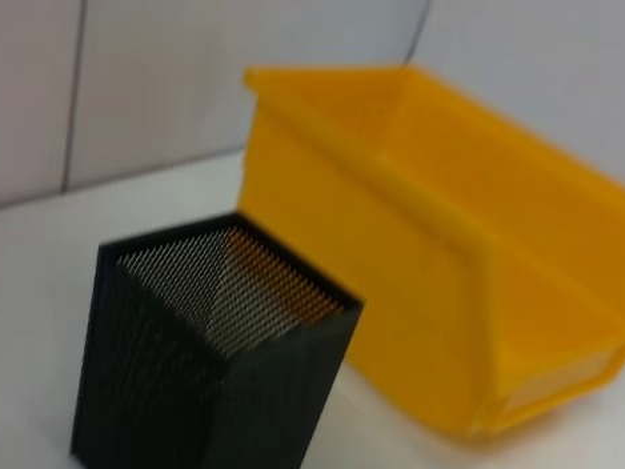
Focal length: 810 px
breadth of the trash can at (459, 265) (cm)	23.8
camera depth of the pen holder at (205, 428) (cm)	27.5
true distance the trash can at (459, 265) to the pen holder at (205, 428) (cm)	15.4
